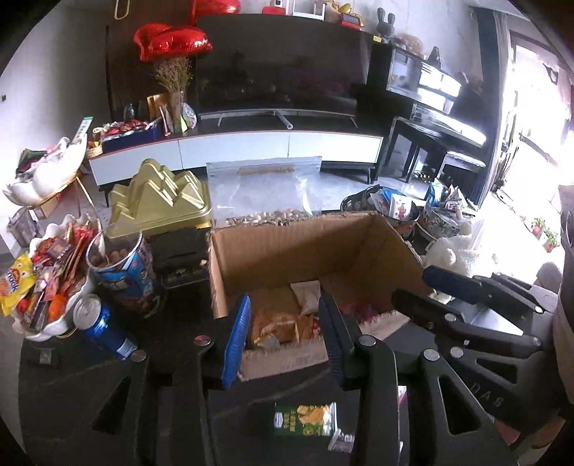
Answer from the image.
Distance of the blue can at [102, 324] from the lens (cm)? 19.2cm
What's the spatial distance between the point at [445, 155] and the point at [271, 134] (cm)? 126.4cm
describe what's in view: A black gripper reaches over a dark table cluttered with an open cardboard box, bowls of snacks, a blue can and an egg-carton-like tray, with a TV on a stand behind.
Going by depth from the camera, is the point at [271, 134] the nearer one relative to the open cardboard box at [309, 251]? no
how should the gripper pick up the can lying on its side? grip around the middle, gently so it doesn't dent
Determine the distance from the blue can at [102, 324] to the open cardboard box at [309, 251]. Give it in cm. 30.5cm
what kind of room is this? looks like a living room
